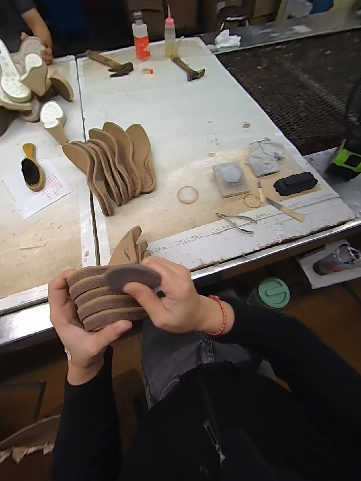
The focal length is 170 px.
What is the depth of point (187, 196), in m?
0.483
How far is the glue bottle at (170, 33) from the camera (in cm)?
76.8
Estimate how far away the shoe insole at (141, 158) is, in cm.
50.9
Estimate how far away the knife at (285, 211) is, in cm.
45.5
